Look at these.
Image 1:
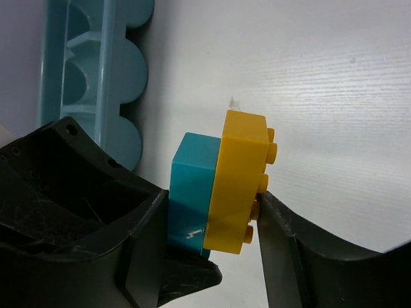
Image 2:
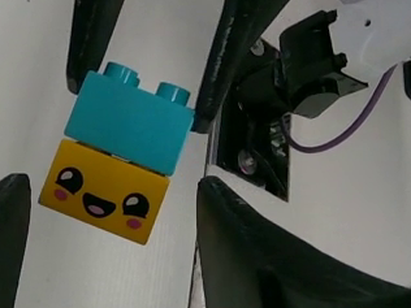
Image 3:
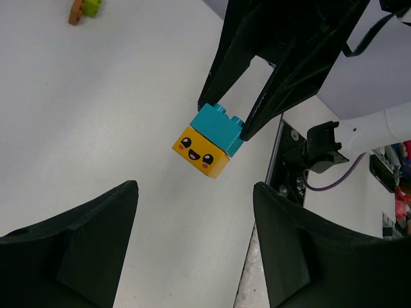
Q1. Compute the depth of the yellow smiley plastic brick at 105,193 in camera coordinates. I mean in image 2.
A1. 13.2 centimeters.

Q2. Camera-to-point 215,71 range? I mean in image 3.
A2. 16.4 centimeters.

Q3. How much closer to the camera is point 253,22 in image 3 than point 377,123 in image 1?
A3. 7.3 centimeters.

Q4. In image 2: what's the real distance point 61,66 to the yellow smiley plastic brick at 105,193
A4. 33.9 centimeters.

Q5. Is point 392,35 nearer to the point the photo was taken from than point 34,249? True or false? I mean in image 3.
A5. False.

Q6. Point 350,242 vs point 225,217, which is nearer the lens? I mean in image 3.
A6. Point 350,242.

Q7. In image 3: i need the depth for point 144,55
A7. 46.0 centimeters.

